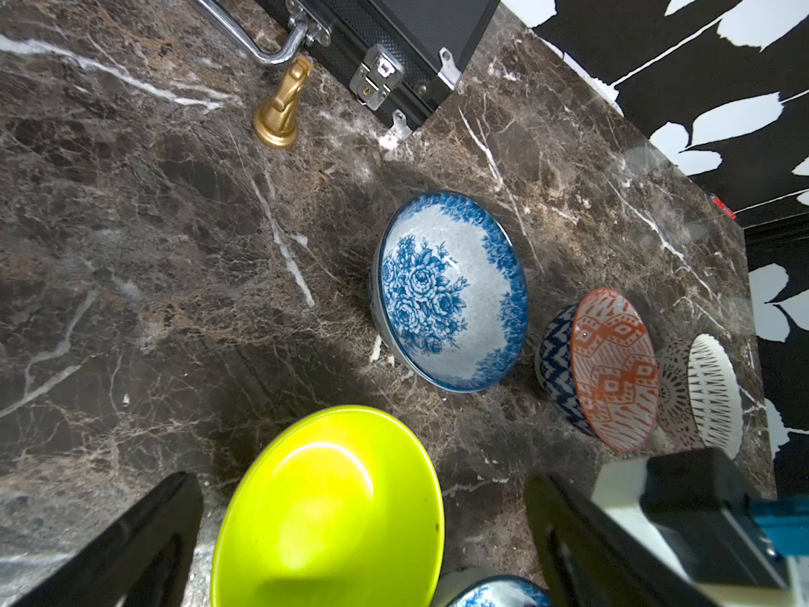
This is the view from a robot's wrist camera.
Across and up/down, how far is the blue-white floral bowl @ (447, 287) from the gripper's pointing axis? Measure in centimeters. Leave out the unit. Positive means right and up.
6, -2

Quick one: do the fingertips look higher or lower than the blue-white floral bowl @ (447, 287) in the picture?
lower

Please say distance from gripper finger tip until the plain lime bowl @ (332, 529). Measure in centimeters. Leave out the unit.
12

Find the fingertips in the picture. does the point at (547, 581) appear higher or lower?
lower

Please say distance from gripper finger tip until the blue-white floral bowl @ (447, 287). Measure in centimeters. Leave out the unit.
18

